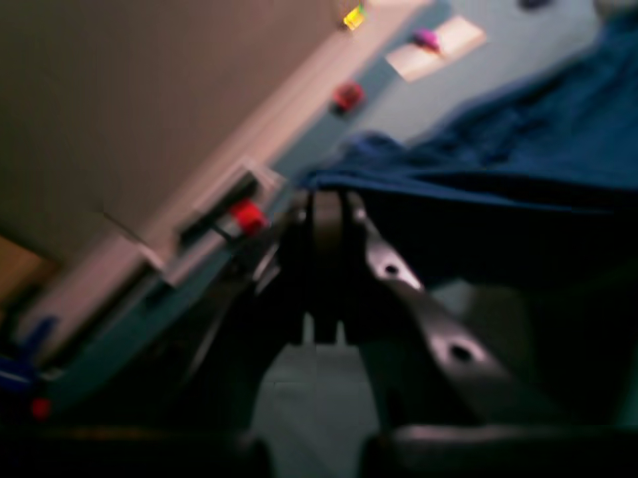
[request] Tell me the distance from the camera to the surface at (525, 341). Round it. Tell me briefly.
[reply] The camera is 30 cm from the surface at (525, 341).
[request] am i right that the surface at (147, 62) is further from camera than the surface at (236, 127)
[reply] No.
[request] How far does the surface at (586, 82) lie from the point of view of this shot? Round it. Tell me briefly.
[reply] Its depth is about 41 cm.
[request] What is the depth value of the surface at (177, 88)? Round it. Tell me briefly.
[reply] About 57 cm.
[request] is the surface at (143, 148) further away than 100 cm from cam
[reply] No.
